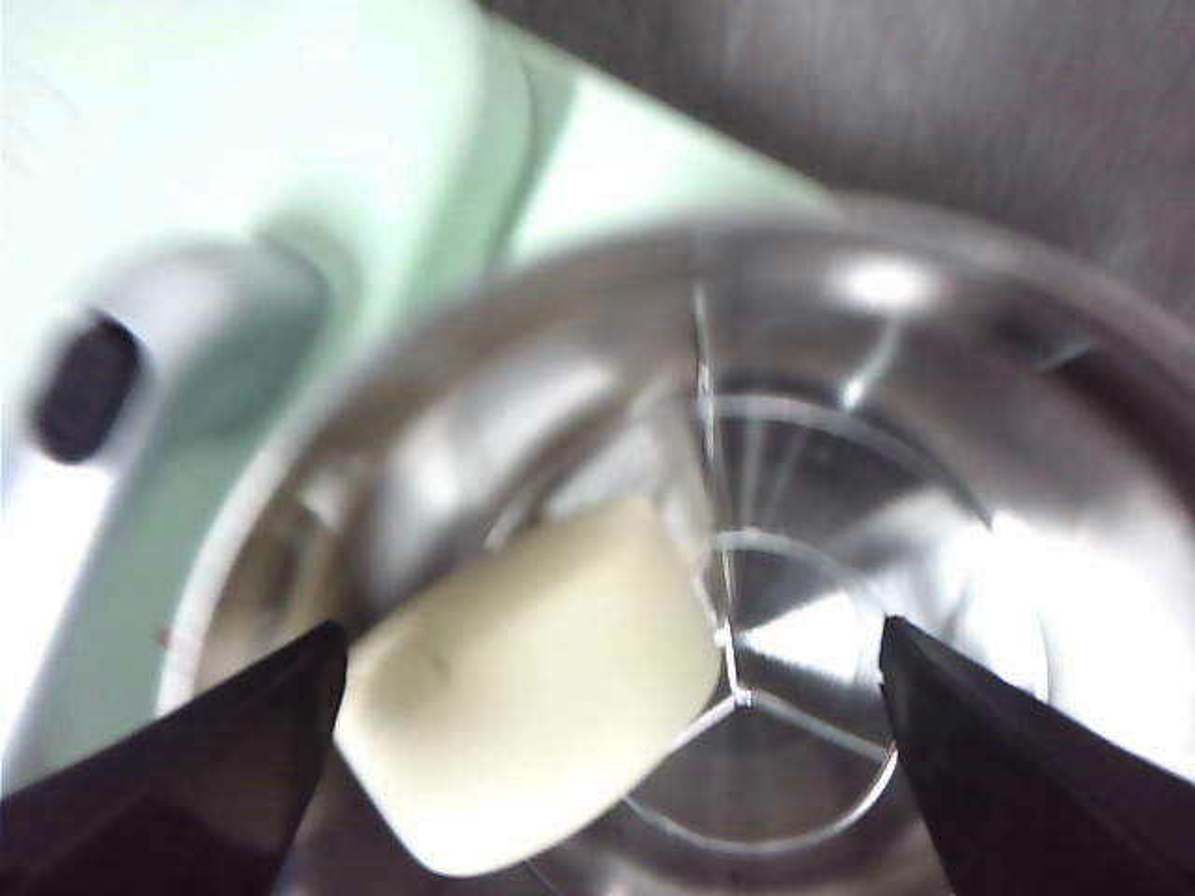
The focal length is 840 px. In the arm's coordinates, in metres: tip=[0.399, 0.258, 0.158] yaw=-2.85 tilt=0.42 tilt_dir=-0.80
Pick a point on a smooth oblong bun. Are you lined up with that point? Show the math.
Smooth oblong bun: at (531, 684)
Where the gripper would land: (619, 647)
Gap right in the picture ≈ -0.012 m
Gap up in the picture ≈ -0.004 m
Picture right, in the arm's axes = (cos(yaw), sin(yaw)) = (cos(-2.85), sin(-2.85)) = (-0.958, -0.287)
Picture up, in the arm's axes = (-sin(yaw), cos(yaw)) = (0.287, -0.958)
Move = gap right · picture right + gap up · picture up = -0.012 · (-0.958, -0.287) + (-0.004) · (0.287, -0.958) = (0.010, 0.007) m
Target = tip + move = (0.399, 0.258) + (0.010, 0.007) = (0.409, 0.265) m
Length of the move = √(0.010² + 0.007²) = 0.012 m
Lined up (within 0.02 m)? 0.012 < 0.02, so yes
